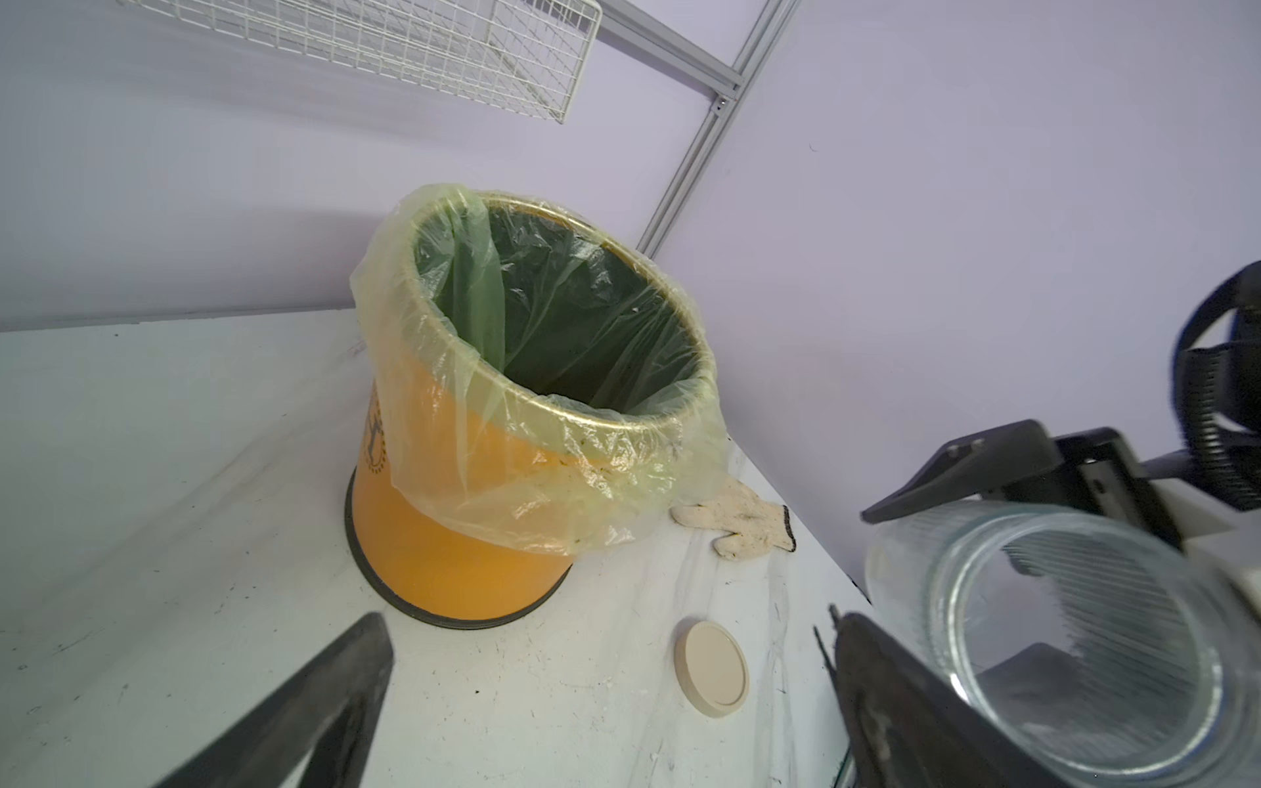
(1) Not the length, the width: how wide is the thin plastic bag? In centimeters, please. Tell me briefly.
Solution: Something like 23.3 cm.
(2) The beige lid located at x=711, y=668 from the thin plastic bag located at x=540, y=354, distance? In centimeters, please. Answer in a sentence.
Solution: The distance is about 35.2 cm.
